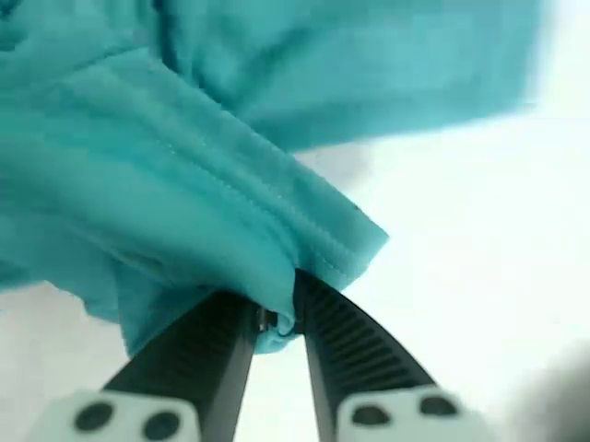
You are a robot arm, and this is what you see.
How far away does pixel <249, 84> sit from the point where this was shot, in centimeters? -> 12.4 cm
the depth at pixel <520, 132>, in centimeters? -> 14.1 cm
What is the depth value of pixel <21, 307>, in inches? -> 6.3 in
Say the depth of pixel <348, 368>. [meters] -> 0.091 m
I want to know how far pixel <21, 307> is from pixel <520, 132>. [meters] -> 0.194 m
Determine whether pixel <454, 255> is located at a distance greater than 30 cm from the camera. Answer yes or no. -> No
